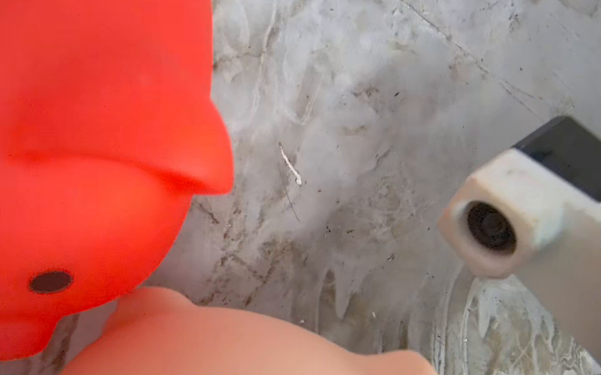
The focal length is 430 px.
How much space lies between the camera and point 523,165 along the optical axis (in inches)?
6.30

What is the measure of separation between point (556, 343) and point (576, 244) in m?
0.16

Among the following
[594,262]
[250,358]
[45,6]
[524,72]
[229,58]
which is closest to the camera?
[45,6]

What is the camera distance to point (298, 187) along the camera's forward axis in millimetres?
201

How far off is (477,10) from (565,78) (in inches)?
3.13

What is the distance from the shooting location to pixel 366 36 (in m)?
0.24

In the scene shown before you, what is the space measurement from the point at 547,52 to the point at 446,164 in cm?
11.3

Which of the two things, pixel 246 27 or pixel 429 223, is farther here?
pixel 429 223

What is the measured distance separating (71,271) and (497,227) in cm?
14.3

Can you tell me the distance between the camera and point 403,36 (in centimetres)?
25.3

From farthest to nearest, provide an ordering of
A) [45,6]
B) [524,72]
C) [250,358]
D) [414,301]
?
[524,72] → [414,301] → [250,358] → [45,6]

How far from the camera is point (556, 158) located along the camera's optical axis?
0.535 ft

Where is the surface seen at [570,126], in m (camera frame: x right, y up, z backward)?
(0.087, 0.016, -0.172)

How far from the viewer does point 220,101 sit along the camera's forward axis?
187 mm

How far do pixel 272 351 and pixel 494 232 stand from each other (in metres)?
0.11

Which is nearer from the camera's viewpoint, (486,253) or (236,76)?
(486,253)

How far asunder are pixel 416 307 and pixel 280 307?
0.257ft

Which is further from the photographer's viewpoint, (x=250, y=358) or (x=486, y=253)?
(x=486, y=253)

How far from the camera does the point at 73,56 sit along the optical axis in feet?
0.22

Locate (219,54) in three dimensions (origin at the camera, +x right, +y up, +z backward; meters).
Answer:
(-0.036, 0.050, -0.192)

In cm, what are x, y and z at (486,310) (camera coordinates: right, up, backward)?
(9.9, -6.5, -25.3)

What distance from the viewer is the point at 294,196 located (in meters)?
0.20

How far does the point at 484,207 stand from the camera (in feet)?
0.55
